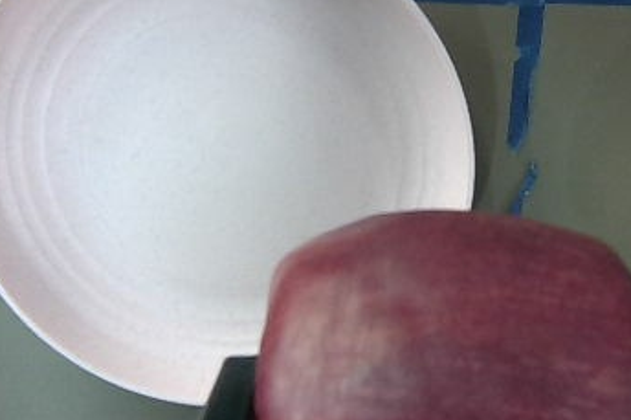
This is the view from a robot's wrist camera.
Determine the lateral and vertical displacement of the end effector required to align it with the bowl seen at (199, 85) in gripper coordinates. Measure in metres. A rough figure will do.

left 0.09 metres / up 0.04 metres

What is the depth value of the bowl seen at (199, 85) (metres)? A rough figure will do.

about 0.34 metres

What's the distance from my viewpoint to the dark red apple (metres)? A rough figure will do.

about 0.12 metres

